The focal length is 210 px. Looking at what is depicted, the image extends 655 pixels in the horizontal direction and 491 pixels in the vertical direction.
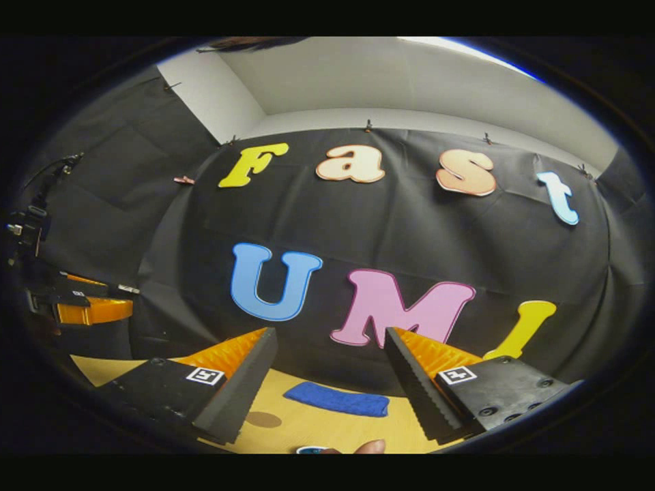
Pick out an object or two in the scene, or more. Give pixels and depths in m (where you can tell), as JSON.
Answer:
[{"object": "blue cloth", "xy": [336, 400], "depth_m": 0.551}, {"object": "table", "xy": [329, 426]}, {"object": "coaster", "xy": [264, 419]}]

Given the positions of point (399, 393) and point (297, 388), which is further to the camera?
point (297, 388)

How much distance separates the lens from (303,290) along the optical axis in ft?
2.058

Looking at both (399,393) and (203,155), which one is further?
(203,155)

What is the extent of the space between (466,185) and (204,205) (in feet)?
3.485

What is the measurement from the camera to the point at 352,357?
55.8cm

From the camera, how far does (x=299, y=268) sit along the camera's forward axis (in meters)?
0.640

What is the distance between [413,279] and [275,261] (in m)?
0.435

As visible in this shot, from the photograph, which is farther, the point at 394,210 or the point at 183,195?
the point at 183,195

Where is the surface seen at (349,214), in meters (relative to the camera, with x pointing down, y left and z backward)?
(-0.110, -0.068, -0.638)

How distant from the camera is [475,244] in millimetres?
508

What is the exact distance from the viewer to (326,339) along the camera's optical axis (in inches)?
23.20

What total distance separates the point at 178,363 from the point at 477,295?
2.210ft

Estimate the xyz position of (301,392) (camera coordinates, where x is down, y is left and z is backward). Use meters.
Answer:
(0.621, 0.103, -0.574)

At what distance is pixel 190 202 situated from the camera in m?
0.814

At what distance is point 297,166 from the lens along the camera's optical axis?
0.743 meters

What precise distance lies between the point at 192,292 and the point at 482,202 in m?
1.151

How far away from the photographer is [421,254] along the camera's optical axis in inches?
21.66
